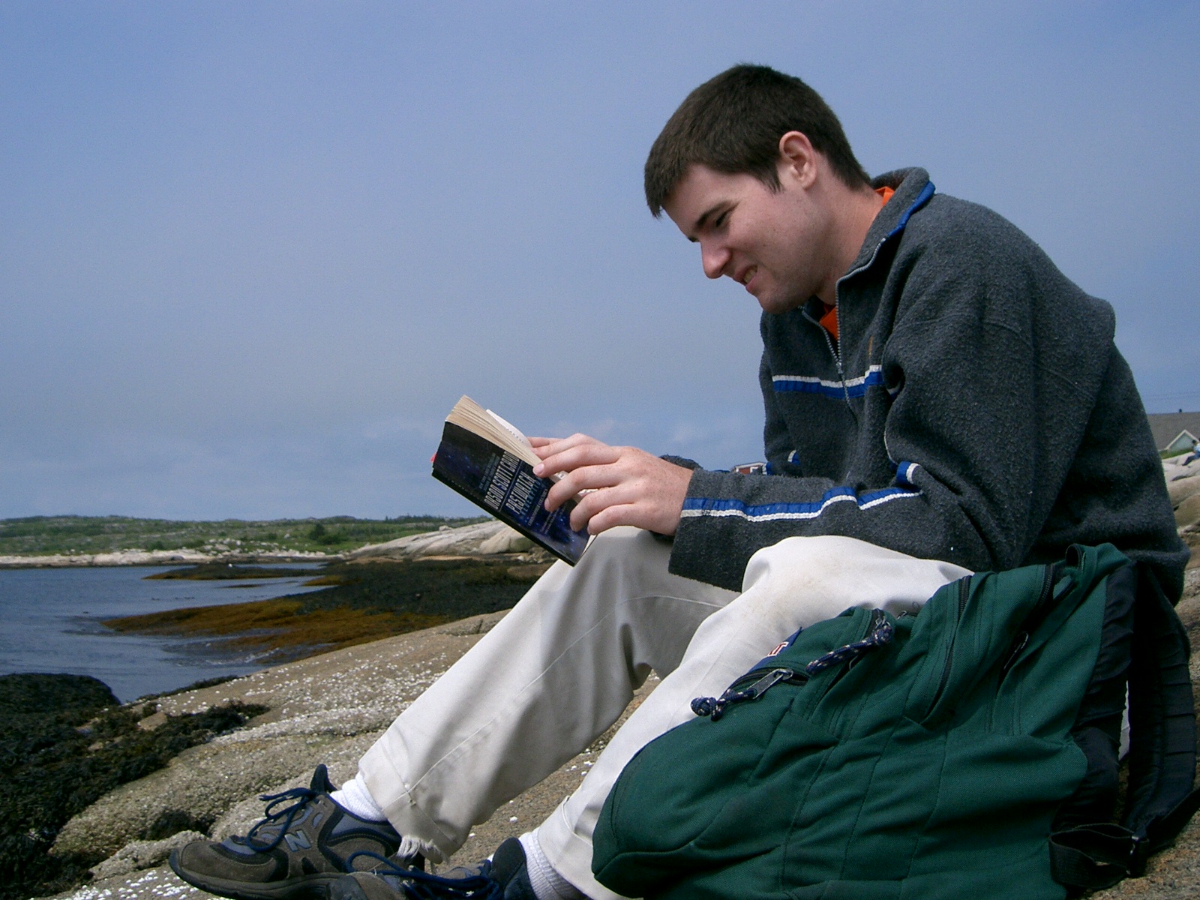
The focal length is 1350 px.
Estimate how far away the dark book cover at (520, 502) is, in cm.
134.2
